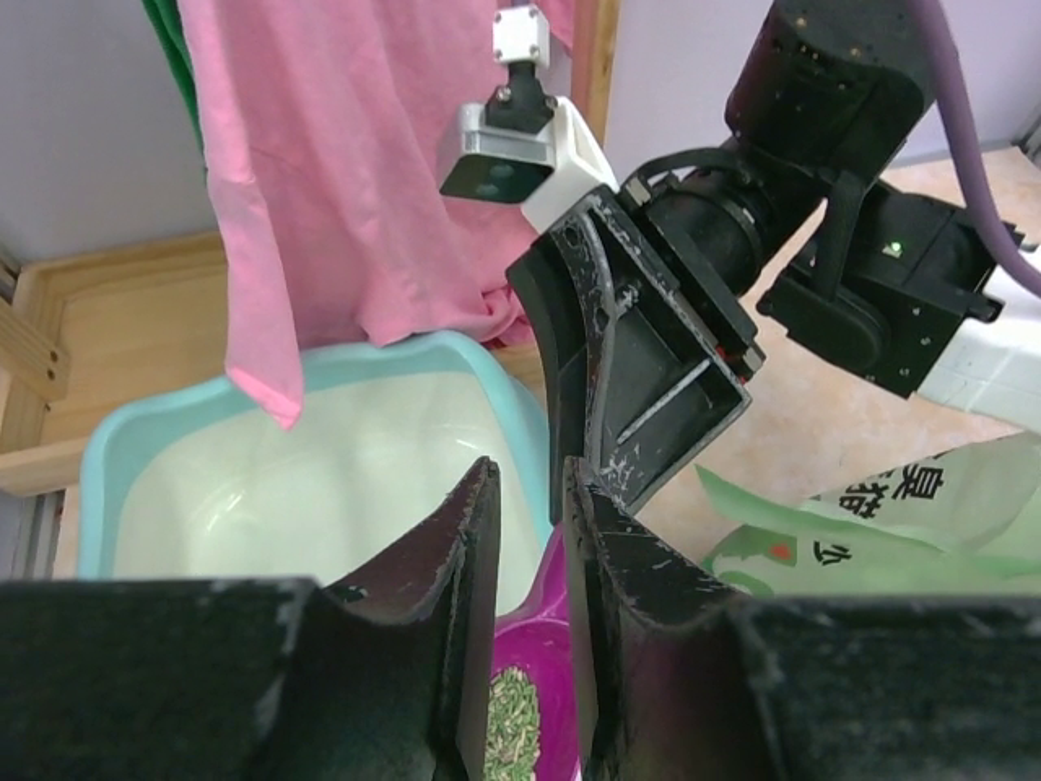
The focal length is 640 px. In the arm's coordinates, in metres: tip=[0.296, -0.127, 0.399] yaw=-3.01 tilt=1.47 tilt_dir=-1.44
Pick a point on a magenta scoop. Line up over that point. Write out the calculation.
Magenta scoop: at (532, 635)
Spot straight below the gripper: (535, 594)
Error right in the picture ≈ -0.001 m
Error up in the picture ≈ -0.012 m
Picture right, in the arm's axes = (cos(yaw), sin(yaw)) = (cos(-3.01), sin(-3.01)) = (-0.991, -0.131)
Picture up, in the arm's axes = (-sin(yaw), cos(yaw)) = (0.131, -0.991)
Move = error right × picture right + error up × picture up = -0.001 × (-0.991, -0.131) + (-0.012) × (0.131, -0.991) = (-0.001, 0.012) m
Target = tip + move = (0.296, -0.127) + (-0.001, 0.012) = (0.295, -0.115) m
Distance to move = √((-0.001)² + 0.012²) = 0.012 m
Lined up to begin with (within 0.02 m)? 0.012 < 0.02, so yes
